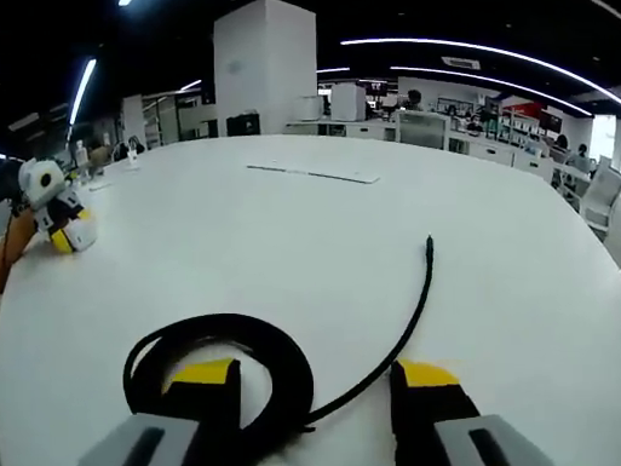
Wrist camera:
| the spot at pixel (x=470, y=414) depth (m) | 0.056 |
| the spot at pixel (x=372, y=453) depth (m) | 0.075 |
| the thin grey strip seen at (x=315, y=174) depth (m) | 0.466 |
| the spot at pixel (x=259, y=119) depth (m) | 2.988 |
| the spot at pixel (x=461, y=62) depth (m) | 4.282 |
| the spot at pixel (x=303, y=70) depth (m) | 3.107 |
